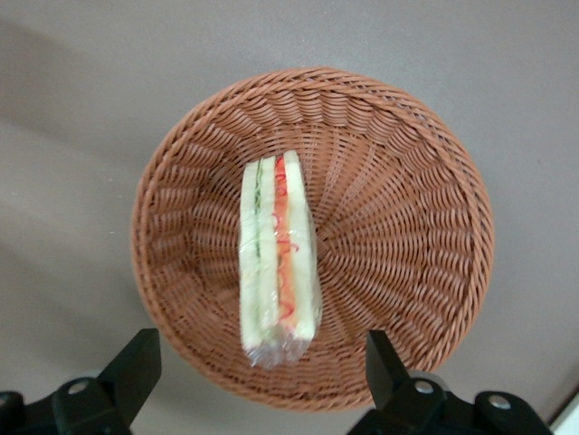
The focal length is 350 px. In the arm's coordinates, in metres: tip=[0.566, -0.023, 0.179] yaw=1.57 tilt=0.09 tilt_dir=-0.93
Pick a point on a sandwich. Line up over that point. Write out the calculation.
Sandwich: at (276, 263)
Spot straight below the gripper: (280, 278)
Gap right in the image ≈ -0.004 m
Gap up in the image ≈ 0.008 m
Image right, in the arm's axes = (cos(yaw), sin(yaw)) = (cos(1.57), sin(1.57)) = (0.001, 1.000)
Image up, in the arm's axes = (-sin(yaw), cos(yaw)) = (-1.000, 0.001)
Move = gap right · image right + gap up · image up = -0.004 · (0.001, 1.000) + 0.008 · (-1.000, 0.001) = (-0.008, -0.004) m
New position = tip + move = (0.566, -0.023) + (-0.008, -0.004) = (0.558, -0.027) m
Length of the move = √((-0.008)² + (-0.004)²) = 0.009 m
Already lined up (within 0.02 m)? 0.009 < 0.02, so yes
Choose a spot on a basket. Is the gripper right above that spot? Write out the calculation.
Basket: at (426, 227)
Spot straight below the gripper: (280, 278)
Gap right in the image ≈ 0.121 m
Gap up in the image ≈ 0.013 m
Image right, in the arm's axes = (cos(yaw), sin(yaw)) = (cos(1.57), sin(1.57)) = (0.001, 1.000)
Image up, in the arm's axes = (-sin(yaw), cos(yaw)) = (-1.000, 0.001)
Move = gap right · image right + gap up · image up = 0.121 · (0.001, 1.000) + 0.013 · (-1.000, 0.001) = (-0.013, 0.121) m
New position = tip + move = (0.566, -0.023) + (-0.013, 0.121) = (0.553, 0.098) m
Length of the move = √((-0.013)² + 0.121²) = 0.122 m
Lined up (within 0.02 m)? 0.122 ≥ 0.02, so no
